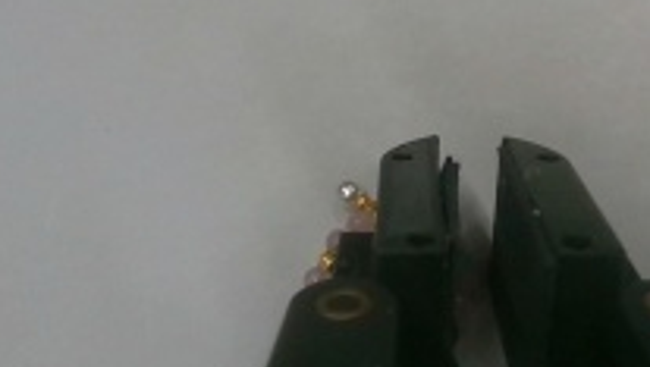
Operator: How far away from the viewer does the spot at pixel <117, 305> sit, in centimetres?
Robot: Close to 11.4 cm.
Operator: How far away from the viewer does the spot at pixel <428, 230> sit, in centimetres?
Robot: Close to 7.6 cm.
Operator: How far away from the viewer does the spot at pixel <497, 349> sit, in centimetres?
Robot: Close to 8.9 cm.
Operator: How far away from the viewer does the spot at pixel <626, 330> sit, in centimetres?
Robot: Close to 6.5 cm.
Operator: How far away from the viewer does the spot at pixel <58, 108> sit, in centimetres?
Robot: Close to 13.1 cm.
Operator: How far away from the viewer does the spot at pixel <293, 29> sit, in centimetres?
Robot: Close to 13.5 cm.
